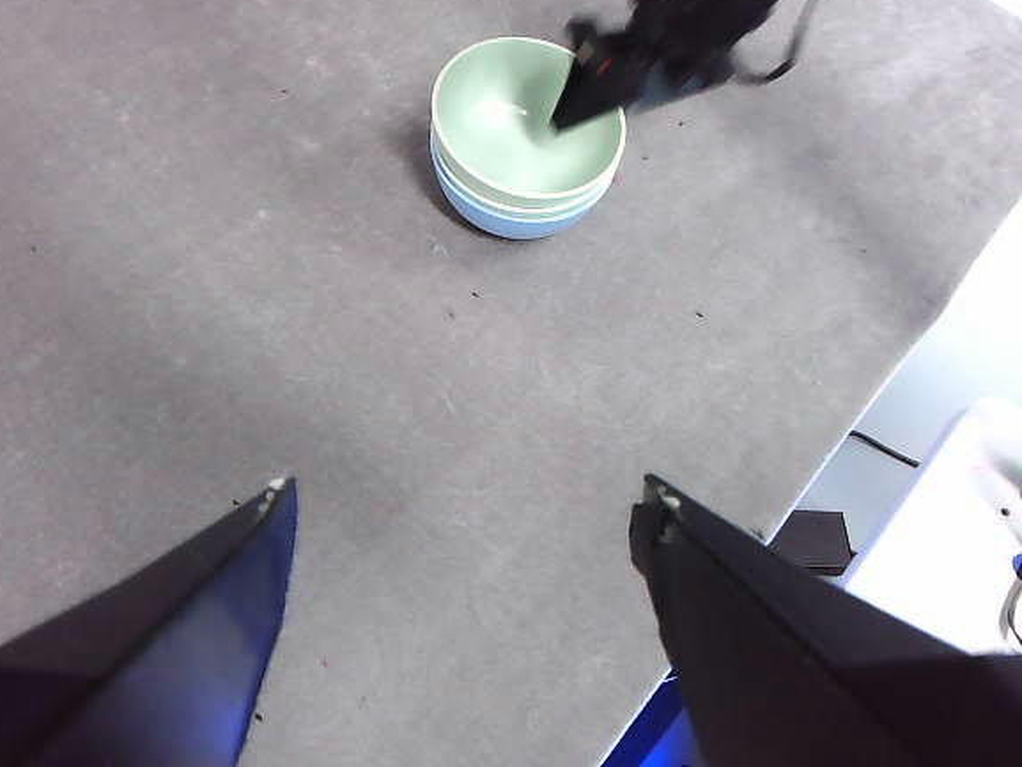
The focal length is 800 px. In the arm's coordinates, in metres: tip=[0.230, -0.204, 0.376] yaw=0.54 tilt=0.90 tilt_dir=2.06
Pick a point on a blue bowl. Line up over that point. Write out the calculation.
Blue bowl: pixel (503, 225)
Spot straight below the gripper: (426, 736)
Gap right in the image ≈ 0.045 m
Gap up in the image ≈ 0.319 m
Image right, in the arm's axes = (cos(yaw), sin(yaw)) = (cos(0.54), sin(0.54)) = (0.858, 0.514)
Image up, in the arm's axes = (-sin(yaw), cos(yaw)) = (-0.514, 0.858)
Move = gap right × image right + gap up × image up = 0.045 × (0.858, 0.514) + 0.319 × (-0.514, 0.858) = (-0.125, 0.297) m
New position = tip + move = (0.230, -0.204) + (-0.125, 0.297) = (0.105, 0.093) m
Distance to move = √((-0.125)² + 0.297²) = 0.322 m
Lined up before moving (within 0.02 m)? 0.322 ≥ 0.02, so no
